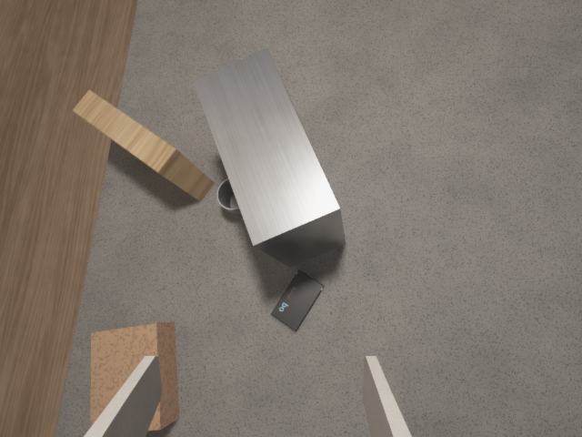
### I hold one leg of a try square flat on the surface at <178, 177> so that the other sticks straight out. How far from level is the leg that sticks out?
0 degrees

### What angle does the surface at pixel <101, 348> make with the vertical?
90 degrees

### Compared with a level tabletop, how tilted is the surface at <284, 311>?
0 degrees

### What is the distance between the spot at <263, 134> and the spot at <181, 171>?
13cm

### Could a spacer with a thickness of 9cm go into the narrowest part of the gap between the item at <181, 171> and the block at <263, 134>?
Nope

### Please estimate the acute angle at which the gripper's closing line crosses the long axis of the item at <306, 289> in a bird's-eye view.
57 degrees

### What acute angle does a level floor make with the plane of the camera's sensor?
17 degrees

